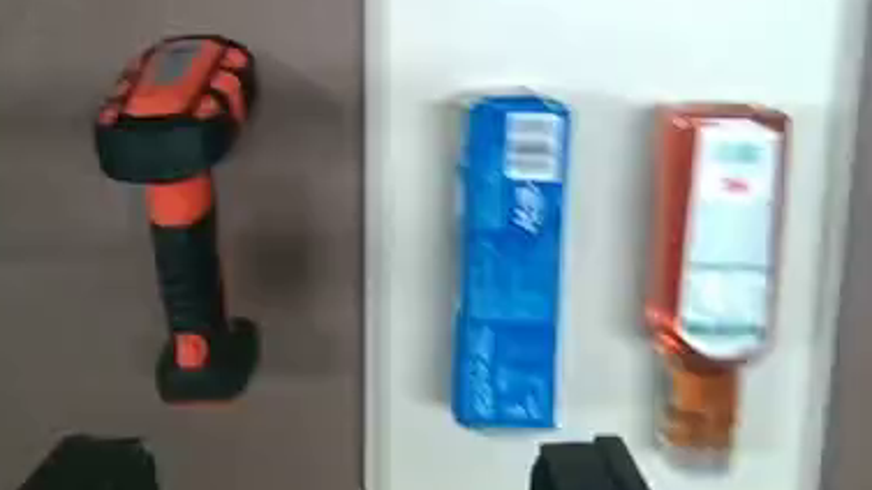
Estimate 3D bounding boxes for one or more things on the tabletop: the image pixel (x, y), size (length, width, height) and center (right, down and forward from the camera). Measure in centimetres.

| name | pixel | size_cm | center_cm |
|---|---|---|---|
| orange black power drill | [176, 109] | [18.6, 6.5, 9.4] | [-12.9, -1.6, 47.4] |

